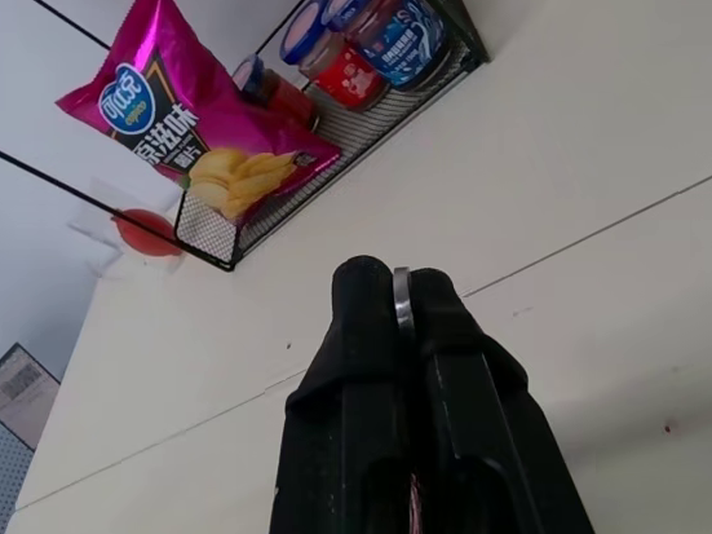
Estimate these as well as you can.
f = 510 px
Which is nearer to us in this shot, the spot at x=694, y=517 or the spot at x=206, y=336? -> The spot at x=694, y=517.
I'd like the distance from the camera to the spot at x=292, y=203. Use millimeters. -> 453 mm.
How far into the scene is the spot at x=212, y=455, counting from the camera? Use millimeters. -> 373 mm.
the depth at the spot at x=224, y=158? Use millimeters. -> 402 mm.
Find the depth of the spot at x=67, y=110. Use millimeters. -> 411 mm.
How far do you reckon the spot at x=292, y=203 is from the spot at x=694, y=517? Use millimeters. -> 361 mm.
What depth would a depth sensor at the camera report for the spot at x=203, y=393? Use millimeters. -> 427 mm.
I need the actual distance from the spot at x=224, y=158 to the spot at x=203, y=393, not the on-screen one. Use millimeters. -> 196 mm.
